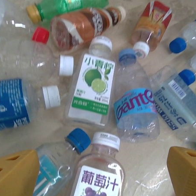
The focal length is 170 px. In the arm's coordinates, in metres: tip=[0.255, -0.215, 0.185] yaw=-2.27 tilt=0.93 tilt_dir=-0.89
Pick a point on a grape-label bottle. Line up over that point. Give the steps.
Grape-label bottle: pixel (98, 181)
Going straight down, the gripper lands at: (75, 165)
Gap right in the picture: about 0.028 m
Gap up in the picture: about -0.017 m
Picture right, in the arm's axes = (cos(yaw), sin(yaw)) = (cos(-2.27), sin(-2.27)) = (-0.644, -0.765)
Picture up, in the arm's axes = (-sin(yaw), cos(yaw)) = (0.765, -0.644)
Move = gap right * picture right + gap up * picture up = 0.028 * (-0.644, -0.765) + (-0.017) * (0.765, -0.644) = (-0.031, -0.010) m
New position = tip + move = (0.255, -0.215) + (-0.031, -0.010) = (0.224, -0.225) m
Length of the move = sqrt((-0.031)^2 + (-0.010)^2) = 0.033 m
Lined up to begin with (within 0.02 m)? 0.033 >= 0.02, so no
